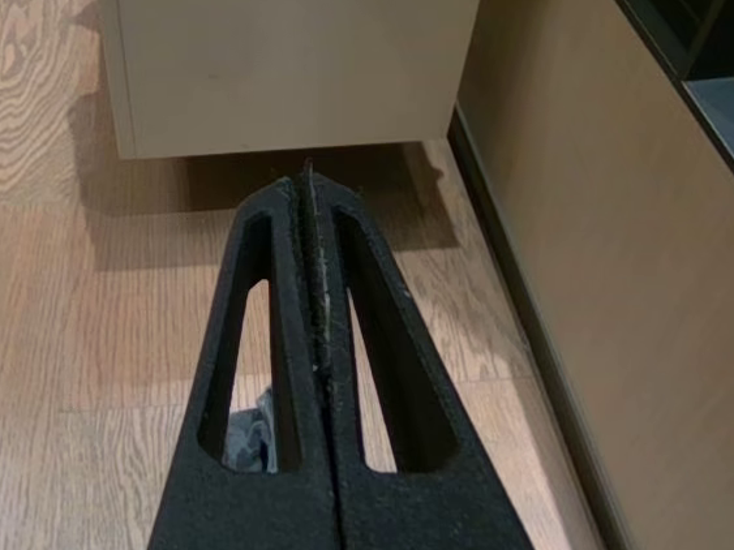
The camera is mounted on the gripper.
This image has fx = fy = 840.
[request] Am I right that point (394, 65) is closer to the camera than point (60, 47), or not? Answer in JSON.
[reply] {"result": true}
[request] Am I right that point (445, 73) is closer to the camera than point (636, 503), or not? Answer in JSON.
[reply] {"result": false}
[request] Am I right that point (29, 153) is closer to the camera than point (90, 377), or not? Answer in JSON.
[reply] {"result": false}
[request] how far between point (364, 35) and point (445, 73)
I need it in meters. Answer in JSON.
[reply] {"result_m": 0.11}
[request] Say whether point (364, 35) is located less than 2 m from the camera that shot this. Answer in JSON.
[reply] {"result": true}
